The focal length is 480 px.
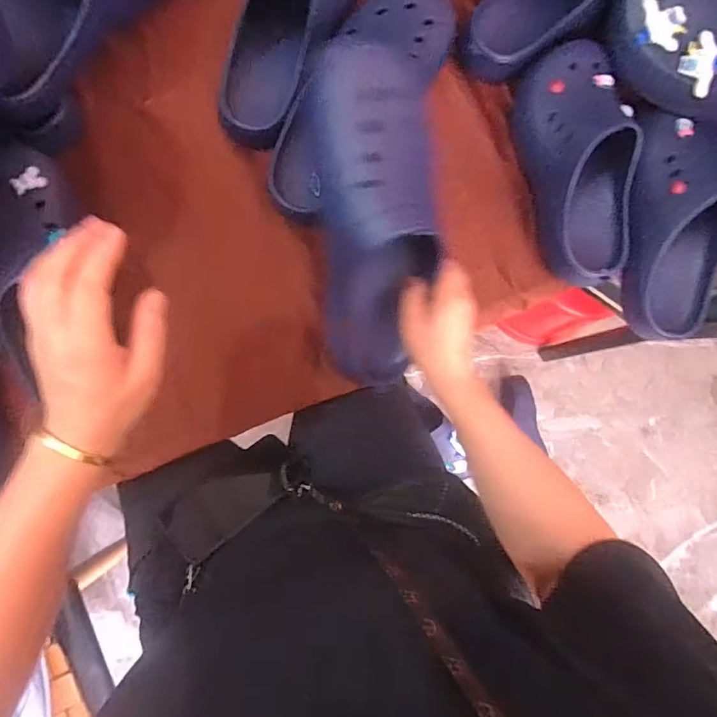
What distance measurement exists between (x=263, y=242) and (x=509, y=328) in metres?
0.81

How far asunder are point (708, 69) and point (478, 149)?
9.47 inches

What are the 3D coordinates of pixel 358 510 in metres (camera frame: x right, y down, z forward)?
(0.000, 0.150, 0.472)

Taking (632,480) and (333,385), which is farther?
(632,480)

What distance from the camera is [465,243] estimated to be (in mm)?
594

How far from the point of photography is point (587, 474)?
4.038ft

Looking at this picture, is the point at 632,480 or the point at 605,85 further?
the point at 632,480

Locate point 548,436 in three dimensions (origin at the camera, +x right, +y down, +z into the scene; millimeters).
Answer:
(490, 200, 1236)

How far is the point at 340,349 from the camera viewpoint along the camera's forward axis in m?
0.47

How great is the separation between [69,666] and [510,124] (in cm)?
93.6

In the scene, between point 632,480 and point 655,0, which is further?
point 632,480

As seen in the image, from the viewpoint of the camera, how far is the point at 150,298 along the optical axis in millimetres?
321

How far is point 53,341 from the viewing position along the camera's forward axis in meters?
0.29

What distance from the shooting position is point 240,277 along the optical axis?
21.93 inches

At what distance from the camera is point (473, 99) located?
1.933 ft

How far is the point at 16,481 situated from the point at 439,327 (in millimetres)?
344

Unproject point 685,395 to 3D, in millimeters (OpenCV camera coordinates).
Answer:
(857, 98, 1254)

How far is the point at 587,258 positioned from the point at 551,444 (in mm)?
771

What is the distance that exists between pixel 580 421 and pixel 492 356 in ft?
0.92

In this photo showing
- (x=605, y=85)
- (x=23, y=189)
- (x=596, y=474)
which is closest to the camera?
(x=23, y=189)

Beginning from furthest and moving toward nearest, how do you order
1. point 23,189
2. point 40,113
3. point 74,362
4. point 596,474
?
point 596,474 → point 40,113 → point 23,189 → point 74,362

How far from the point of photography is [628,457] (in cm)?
122.8

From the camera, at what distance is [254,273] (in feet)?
1.84
